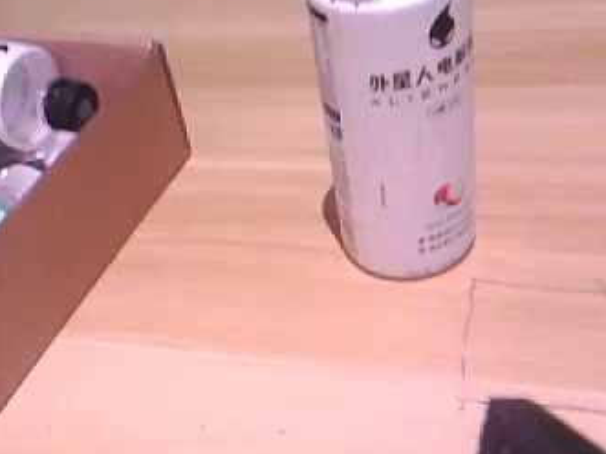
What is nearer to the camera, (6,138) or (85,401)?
(85,401)

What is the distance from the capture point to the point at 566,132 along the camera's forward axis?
0.513 metres

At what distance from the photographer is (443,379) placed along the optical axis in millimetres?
395

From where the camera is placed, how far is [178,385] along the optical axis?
0.414 meters

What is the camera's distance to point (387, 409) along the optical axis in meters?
0.388

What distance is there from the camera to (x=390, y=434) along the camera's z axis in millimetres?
378

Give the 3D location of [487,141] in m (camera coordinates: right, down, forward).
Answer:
(0.102, -0.047, 0.518)

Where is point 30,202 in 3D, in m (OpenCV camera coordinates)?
(-0.126, -0.012, 0.409)

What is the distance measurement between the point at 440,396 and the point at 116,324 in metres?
0.166

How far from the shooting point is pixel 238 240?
1.589ft

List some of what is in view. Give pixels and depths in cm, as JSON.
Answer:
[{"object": "pencilled square", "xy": [550, 345], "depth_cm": 40.2}, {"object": "bottle", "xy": [392, 72], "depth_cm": 36.2}]

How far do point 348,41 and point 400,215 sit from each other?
3.55 inches

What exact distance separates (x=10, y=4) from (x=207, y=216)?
0.375 meters

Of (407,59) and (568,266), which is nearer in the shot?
(407,59)

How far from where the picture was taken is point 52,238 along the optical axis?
42.9cm

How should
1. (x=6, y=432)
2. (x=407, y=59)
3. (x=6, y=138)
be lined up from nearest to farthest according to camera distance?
(x=407, y=59), (x=6, y=432), (x=6, y=138)

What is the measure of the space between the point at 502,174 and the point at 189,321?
0.185 m

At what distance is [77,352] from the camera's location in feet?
1.441
